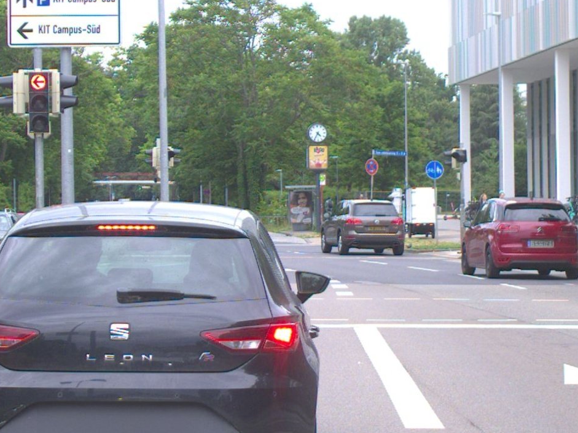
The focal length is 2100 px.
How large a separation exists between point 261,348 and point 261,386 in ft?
0.51

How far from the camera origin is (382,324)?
23.6 m

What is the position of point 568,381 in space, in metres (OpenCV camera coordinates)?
(2.23, 1.31, 16.91)

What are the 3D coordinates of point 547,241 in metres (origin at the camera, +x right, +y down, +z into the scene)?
(4.87, 0.47, 39.93)

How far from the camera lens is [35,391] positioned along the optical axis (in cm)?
873

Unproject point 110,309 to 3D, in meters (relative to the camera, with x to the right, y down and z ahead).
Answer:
(-0.73, 0.38, 8.63)

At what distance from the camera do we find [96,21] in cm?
3226

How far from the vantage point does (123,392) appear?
8.60m

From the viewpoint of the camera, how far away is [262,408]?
8.74 meters

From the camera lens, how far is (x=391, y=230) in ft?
203

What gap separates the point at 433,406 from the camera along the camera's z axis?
15.0 metres

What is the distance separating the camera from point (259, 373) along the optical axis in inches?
338

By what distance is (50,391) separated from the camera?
8.68m
